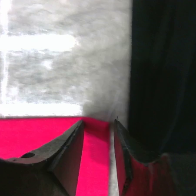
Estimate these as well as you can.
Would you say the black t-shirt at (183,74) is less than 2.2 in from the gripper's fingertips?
no

